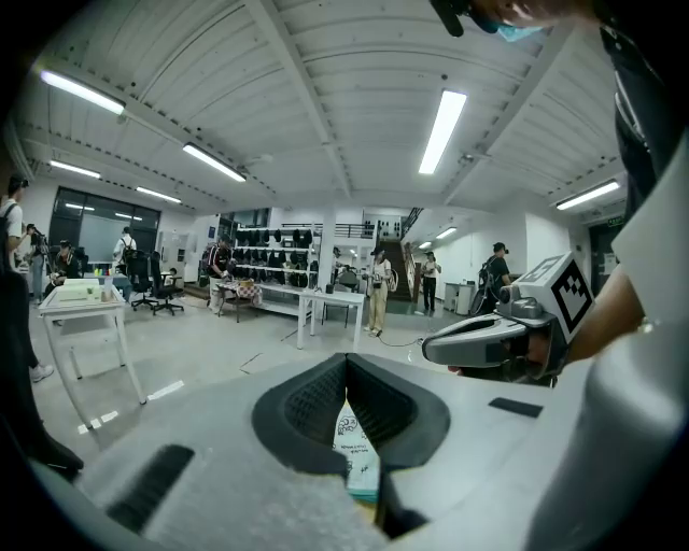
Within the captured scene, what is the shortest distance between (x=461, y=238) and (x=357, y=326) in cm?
453.2

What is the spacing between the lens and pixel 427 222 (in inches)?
167.63

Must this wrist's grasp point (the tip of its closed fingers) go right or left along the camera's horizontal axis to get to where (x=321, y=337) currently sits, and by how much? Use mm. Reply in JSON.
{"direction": "left", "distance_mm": 391}

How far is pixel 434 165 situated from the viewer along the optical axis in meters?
1.67

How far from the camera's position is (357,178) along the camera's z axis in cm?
294.6

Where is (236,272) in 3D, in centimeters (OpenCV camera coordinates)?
(-257.2, -2.1, 344.8)

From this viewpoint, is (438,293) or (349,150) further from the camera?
(438,293)

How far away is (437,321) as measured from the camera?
3.59m

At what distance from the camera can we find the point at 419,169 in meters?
1.85

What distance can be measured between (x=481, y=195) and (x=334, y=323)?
162.23 inches

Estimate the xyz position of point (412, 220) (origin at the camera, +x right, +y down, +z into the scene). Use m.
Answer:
(1.974, -1.557, 4.383)

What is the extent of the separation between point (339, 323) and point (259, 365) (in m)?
1.98

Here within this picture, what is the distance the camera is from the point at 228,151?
199.4 cm

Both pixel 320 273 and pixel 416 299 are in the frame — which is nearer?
pixel 320 273

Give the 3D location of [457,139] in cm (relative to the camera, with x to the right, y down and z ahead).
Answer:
(146.9, -176.2, 150.3)

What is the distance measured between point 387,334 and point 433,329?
1127 millimetres

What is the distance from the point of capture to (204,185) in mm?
2991

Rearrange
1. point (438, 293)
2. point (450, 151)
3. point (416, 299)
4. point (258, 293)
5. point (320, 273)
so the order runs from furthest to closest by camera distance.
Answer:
1. point (438, 293)
2. point (416, 299)
3. point (320, 273)
4. point (258, 293)
5. point (450, 151)

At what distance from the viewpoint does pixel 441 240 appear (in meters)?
5.29

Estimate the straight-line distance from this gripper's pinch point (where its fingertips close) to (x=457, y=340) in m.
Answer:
0.11

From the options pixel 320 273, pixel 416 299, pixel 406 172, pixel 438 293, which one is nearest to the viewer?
pixel 406 172

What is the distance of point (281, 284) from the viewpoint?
3.36 m

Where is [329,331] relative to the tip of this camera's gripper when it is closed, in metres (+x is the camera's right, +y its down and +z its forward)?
(-0.273, 0.999, 2.712)

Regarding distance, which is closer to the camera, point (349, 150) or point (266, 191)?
point (349, 150)

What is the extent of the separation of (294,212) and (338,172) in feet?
8.85

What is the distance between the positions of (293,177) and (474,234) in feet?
15.56

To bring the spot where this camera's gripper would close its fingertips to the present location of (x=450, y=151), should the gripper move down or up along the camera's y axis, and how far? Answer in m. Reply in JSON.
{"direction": "up", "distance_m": 1.819}
